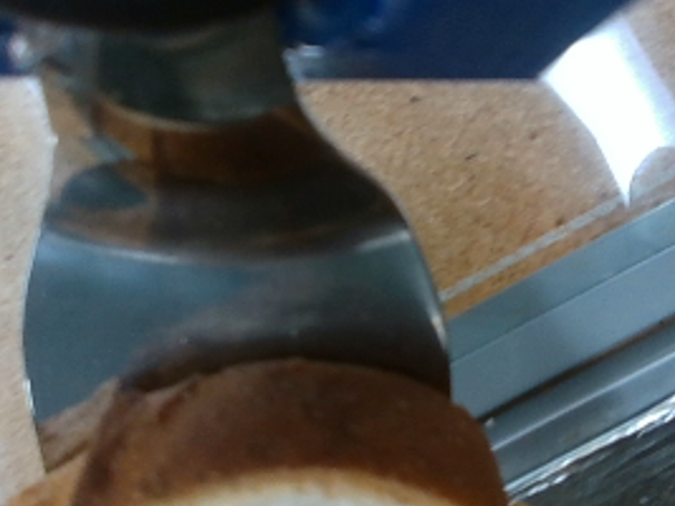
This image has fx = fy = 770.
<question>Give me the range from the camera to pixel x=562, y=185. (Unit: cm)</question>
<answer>24.0 cm</answer>
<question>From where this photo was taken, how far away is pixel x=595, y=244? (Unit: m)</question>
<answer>0.177 m</answer>
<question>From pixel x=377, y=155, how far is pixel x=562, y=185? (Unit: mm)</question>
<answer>58 mm</answer>
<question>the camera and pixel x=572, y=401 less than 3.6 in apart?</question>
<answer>No</answer>
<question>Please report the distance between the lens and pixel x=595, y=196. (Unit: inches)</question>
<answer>9.5 in</answer>
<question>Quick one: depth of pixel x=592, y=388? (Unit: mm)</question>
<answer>165 mm</answer>
